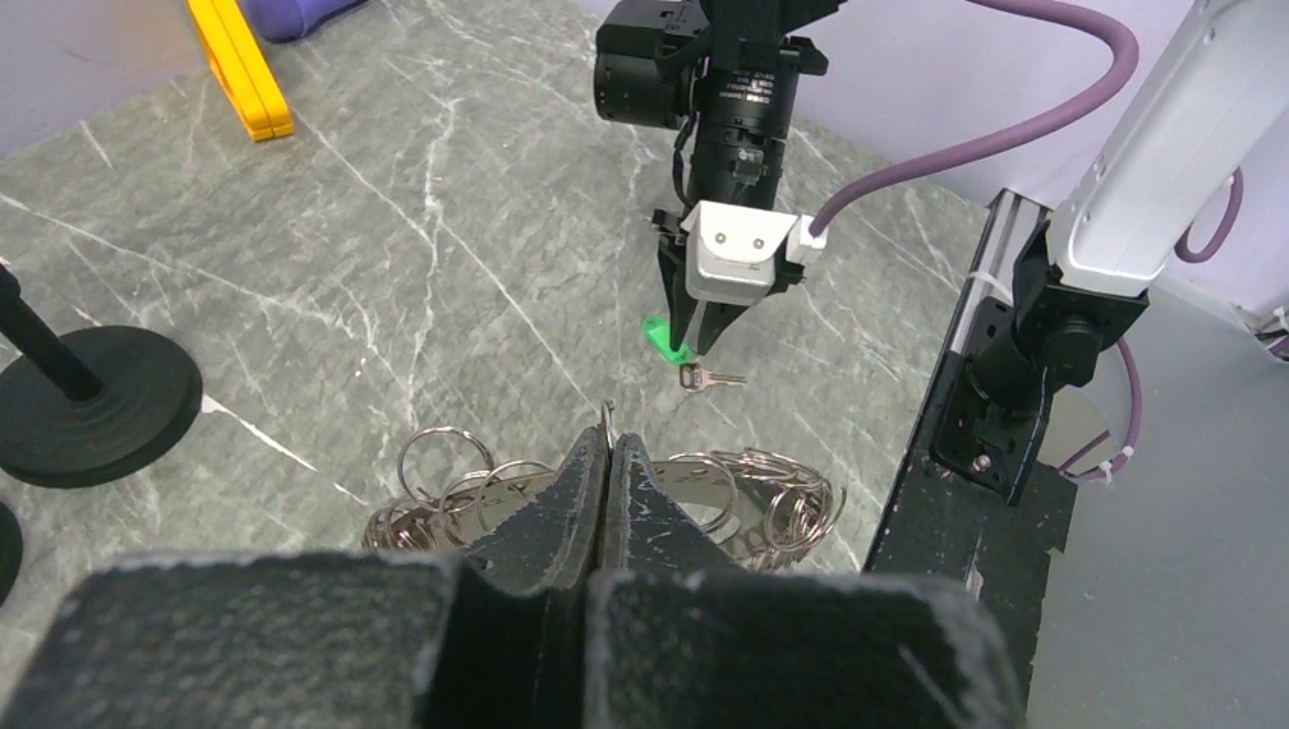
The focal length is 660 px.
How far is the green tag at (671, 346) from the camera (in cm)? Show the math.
Real size ≈ 4.9 cm
Edge pixels: (647, 317), (685, 363)
Size in the image = √((685 - 647)² + (363 - 317)²) = 60 px
Depth = focal length × real size / size in the image = 660 × 4.9 / 60 = 53.9 cm
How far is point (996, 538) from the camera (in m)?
0.46
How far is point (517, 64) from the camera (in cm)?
68.8
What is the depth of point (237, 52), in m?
0.53
